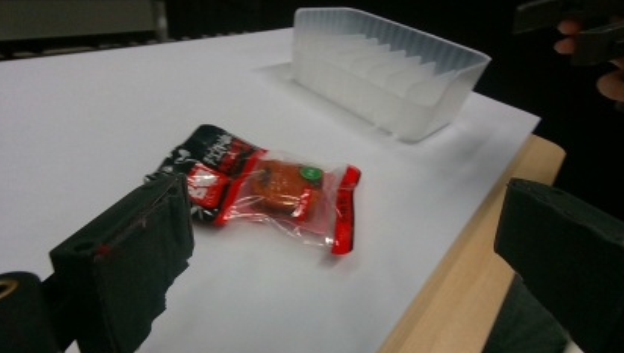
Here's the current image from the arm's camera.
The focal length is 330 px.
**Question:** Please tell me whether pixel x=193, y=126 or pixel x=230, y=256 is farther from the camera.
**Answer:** Pixel x=193, y=126

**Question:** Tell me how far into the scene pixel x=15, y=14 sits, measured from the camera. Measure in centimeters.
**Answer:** 132.9 centimetres

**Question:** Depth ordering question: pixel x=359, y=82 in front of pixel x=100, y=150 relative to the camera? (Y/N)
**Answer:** N

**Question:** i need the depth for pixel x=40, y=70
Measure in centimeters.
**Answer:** 38.2 centimetres

